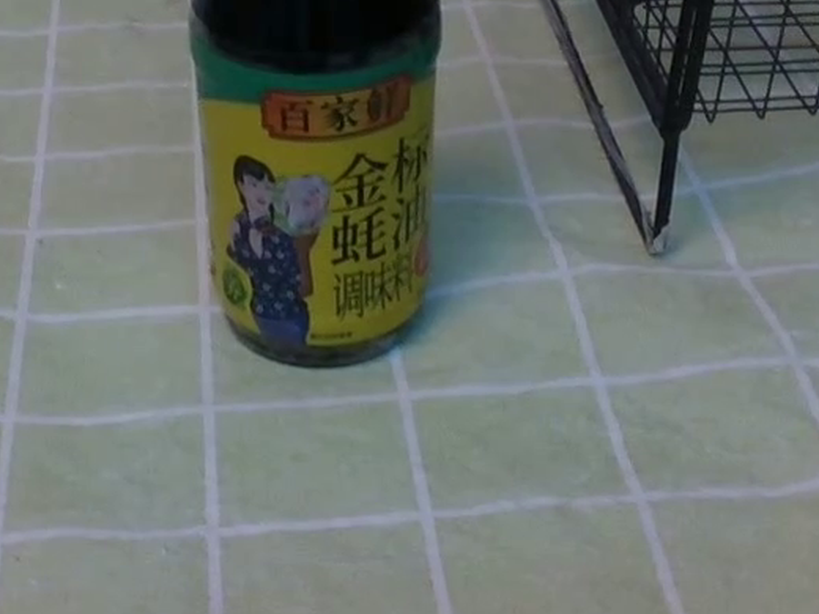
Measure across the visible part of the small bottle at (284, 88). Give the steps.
Physical size ~ 5.3 cm
Edge pixels: (197, 88), (433, 88)
Size in the image = 433 - 197 = 236 px
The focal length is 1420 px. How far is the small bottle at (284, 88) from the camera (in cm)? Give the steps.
Distance = focal length * physical size / size in the image = 1420 * 5.3 / 236 = 31.9 cm
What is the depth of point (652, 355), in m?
0.371
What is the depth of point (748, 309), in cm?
38.5
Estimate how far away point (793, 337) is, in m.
0.376
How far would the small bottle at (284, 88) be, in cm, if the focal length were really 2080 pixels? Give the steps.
Distance = focal length * physical size / size in the image = 2080 * 5.3 / 236 = 46.7 cm
